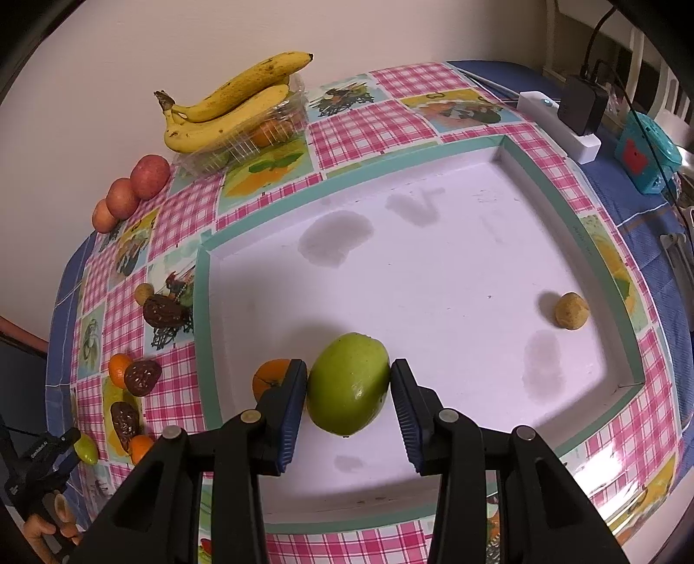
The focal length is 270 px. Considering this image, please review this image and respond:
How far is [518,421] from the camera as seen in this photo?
12.7 centimetres

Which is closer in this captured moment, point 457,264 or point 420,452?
point 420,452

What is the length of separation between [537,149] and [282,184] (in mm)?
266

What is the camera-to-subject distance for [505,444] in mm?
64

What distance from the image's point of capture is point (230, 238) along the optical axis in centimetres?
21.3

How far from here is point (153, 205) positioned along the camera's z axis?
333mm

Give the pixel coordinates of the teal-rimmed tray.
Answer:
(613, 311)

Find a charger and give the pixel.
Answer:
[579,111]

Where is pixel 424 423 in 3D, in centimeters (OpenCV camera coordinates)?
(2.4, 3.8, 7.3)

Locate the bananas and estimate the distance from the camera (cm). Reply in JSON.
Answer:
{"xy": [230, 103], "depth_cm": 24.6}

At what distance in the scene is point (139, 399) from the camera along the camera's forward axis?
206 millimetres

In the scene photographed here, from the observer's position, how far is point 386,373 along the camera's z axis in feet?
0.39

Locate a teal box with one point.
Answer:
(645, 154)

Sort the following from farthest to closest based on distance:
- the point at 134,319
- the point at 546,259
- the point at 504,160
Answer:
the point at 134,319, the point at 504,160, the point at 546,259

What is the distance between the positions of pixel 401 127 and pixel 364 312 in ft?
0.65

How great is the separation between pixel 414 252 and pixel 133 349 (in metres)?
0.31

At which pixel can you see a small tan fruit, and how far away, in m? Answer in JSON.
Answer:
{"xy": [572, 310], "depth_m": 0.121}

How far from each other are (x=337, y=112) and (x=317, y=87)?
0.11m

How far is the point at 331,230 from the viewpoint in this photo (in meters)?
0.21

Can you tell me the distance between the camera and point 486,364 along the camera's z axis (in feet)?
0.48

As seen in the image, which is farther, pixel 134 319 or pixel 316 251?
pixel 134 319

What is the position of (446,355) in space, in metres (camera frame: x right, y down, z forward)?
(0.062, 0.035, 0.154)
